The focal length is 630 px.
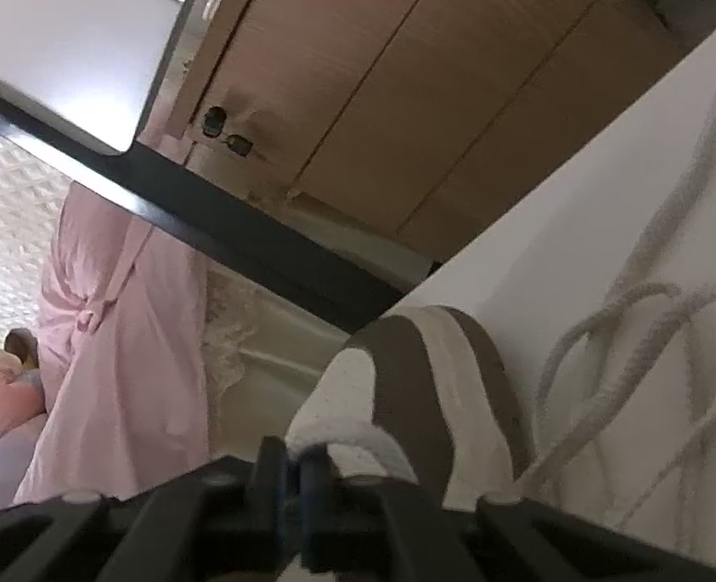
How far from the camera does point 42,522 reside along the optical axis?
3.05 inches

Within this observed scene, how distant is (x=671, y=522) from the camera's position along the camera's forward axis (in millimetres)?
144

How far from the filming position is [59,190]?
1.20 meters

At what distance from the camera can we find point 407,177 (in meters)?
0.74

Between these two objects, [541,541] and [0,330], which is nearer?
[541,541]

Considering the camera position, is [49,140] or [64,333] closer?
[49,140]

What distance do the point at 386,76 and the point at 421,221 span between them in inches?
8.05

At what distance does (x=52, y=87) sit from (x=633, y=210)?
302mm

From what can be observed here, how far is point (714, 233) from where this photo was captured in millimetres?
171

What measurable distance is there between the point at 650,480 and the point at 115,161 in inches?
13.01

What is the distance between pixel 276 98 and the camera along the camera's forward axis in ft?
2.22

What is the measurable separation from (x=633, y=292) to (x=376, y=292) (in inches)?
9.23

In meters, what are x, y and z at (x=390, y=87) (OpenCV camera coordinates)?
(0.037, -0.217, 0.655)

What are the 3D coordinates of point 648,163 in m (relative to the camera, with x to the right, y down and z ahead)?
(0.109, -0.047, 0.215)

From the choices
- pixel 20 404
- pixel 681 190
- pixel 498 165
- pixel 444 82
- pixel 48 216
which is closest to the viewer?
pixel 681 190

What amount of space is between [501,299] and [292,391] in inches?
19.39

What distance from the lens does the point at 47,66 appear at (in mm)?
305

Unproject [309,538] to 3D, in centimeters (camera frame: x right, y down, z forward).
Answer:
(-0.7, 3.6, 8.8)

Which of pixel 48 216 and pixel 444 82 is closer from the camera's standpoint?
pixel 444 82

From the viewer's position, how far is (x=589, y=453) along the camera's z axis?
18.1 centimetres

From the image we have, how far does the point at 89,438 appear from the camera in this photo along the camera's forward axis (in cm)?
58.6

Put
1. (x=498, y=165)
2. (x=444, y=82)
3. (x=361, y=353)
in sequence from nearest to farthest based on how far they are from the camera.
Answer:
(x=361, y=353), (x=444, y=82), (x=498, y=165)

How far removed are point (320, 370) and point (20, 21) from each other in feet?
1.83
